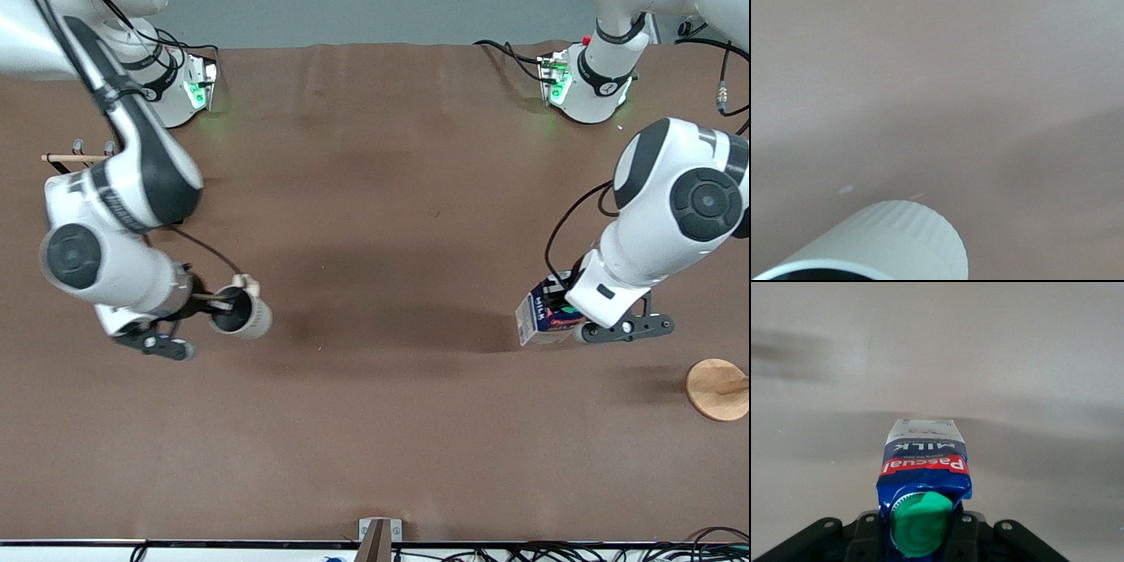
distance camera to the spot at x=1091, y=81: 0.301 m
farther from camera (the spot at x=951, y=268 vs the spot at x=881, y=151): the spot at x=881, y=151
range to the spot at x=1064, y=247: 0.333 m
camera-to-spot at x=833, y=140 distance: 0.359 m
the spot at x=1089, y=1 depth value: 0.291 m
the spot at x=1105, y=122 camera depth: 0.304 m
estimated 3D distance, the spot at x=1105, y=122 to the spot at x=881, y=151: 0.197 m
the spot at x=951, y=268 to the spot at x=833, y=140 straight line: 0.235 m
